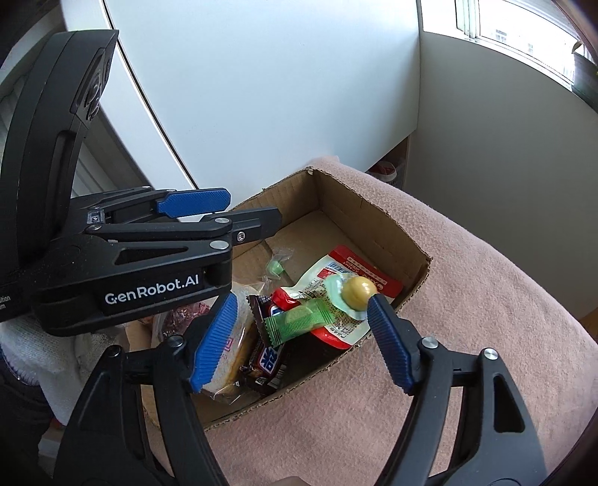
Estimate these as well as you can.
What's the distance to the point at (307, 275) from the camera position? Answer in inches. Round it.
Judging by eye, the point at (307, 275) is 8 inches from the camera.
How far back from the lens is the point at (271, 426)? Answer in inches. Round it.
Seen from the camera, the point at (271, 426) lies at a depth of 6 inches.
Compute the norm of the vector from the point at (458, 163) to the point at (126, 248). Answer in inches. Round it.
The segment joining the point at (458, 163) and the point at (126, 248) has a length of 30 inches.
Is it the case that the point at (370, 74) is closer to the camera than the point at (458, 163)?
Yes.
